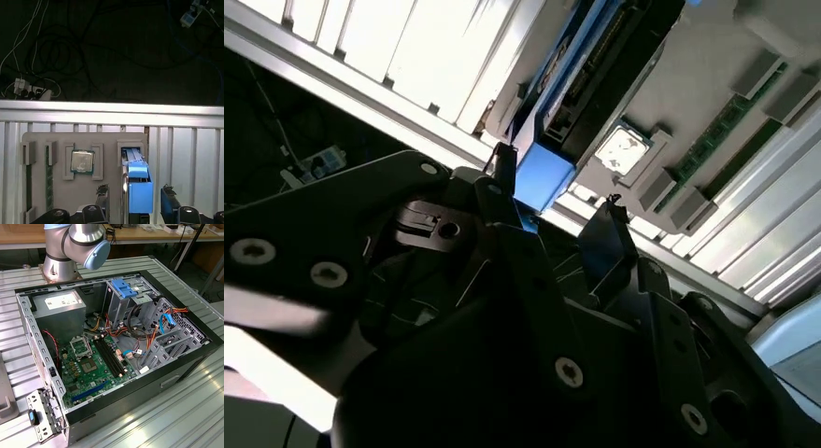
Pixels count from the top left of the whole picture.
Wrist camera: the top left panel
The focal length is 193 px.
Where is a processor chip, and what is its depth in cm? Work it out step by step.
Position in the image: (82, 161)
Edge pixels: (70, 160), (93, 162)
Size in the image = √((93 − 70)² + (162 − 160)²) = 23 px
Physical size ≈ 3.6 cm
Distance from the camera = focal length × physical size / size in the image = 193 × 3.6 / 23 = 30.2 cm
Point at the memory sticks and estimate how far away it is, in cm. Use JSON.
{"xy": [48, 182], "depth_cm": 29.8}
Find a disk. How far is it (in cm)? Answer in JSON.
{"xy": [139, 191], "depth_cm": 16.3}
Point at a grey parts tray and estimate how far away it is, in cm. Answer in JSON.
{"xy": [85, 145], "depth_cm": 31.2}
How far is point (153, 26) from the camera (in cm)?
112.4
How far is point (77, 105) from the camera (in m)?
0.324
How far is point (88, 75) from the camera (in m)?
1.146
